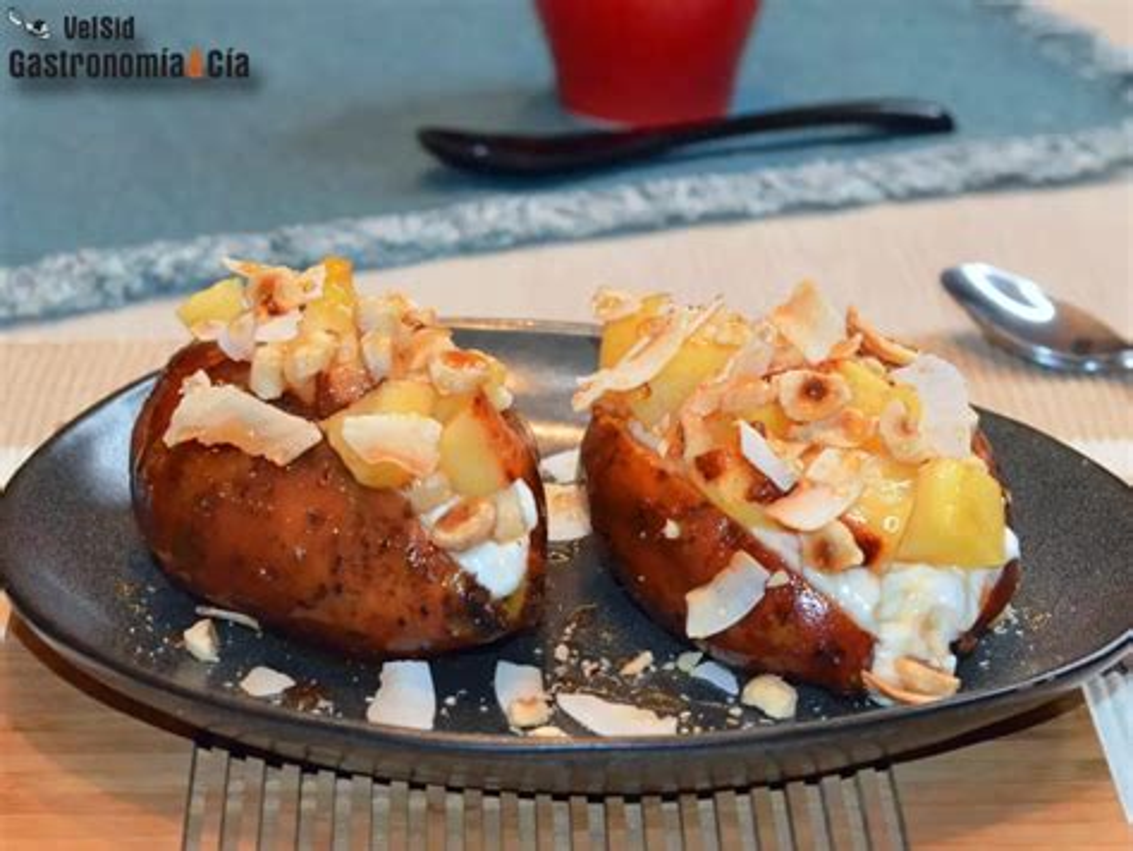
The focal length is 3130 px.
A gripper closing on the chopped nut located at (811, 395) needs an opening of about 1.0 centimeters.
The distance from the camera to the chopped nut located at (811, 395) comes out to 64.1 centimeters.
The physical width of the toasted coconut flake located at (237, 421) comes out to 1.1 centimeters.
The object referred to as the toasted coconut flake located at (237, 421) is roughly 3.0 centimeters long.
